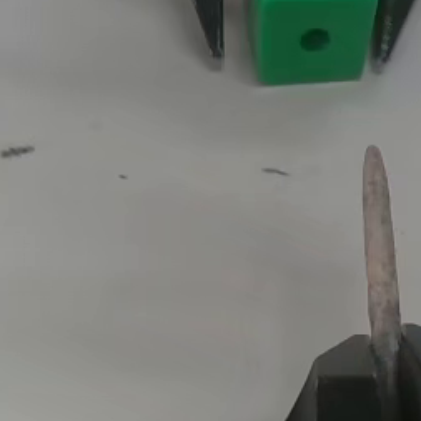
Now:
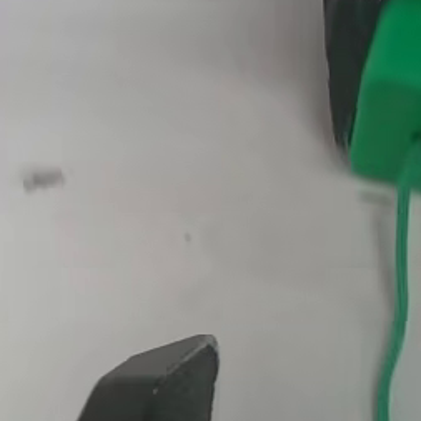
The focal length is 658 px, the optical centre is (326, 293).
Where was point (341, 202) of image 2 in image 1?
[225, 164]
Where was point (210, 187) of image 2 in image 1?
[123, 152]
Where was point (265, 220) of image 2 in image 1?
[164, 177]
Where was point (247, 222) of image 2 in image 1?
[149, 178]
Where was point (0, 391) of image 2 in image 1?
out of view
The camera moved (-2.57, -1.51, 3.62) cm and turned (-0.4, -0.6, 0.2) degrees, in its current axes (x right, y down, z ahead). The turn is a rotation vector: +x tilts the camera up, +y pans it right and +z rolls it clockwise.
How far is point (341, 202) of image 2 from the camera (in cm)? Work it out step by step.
In image 1: (225, 164)
Lens distortion: small
With the camera's turn undone = (225, 164) rotated by (0.4, 0.6, -0.2) degrees = (231, 160)
Disparity in x = 231 - 341 = -110 px
Pixels from centre = 231 - 326 = -95 px
Depth = (focal length * move right - pixels from centre * move ahead) / disparity = (658 * (-2.57) - (-95) * 3.62) / (-110) = (-1691.06 - (-343.9)) / (-110) = -1347.16 / (-110) = 12.2 cm
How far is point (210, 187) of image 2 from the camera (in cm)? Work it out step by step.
In image 1: (123, 152)
Lens distortion: small
With the camera's turn undone = (123, 152) rotated by (0.4, 0.6, -0.2) degrees = (130, 148)
Disparity in x = 130 - 210 = -80 px
Pixels from centre = 130 - 326 = -196 px
Depth = (focal length * move right - pixels from centre * move ahead) / disparity = (658 * (-2.57) - (-196) * 3.62) / (-80) = (-1691.06 - (-709.52)) / (-80) = -981.54 / (-80) = 12.3 cm
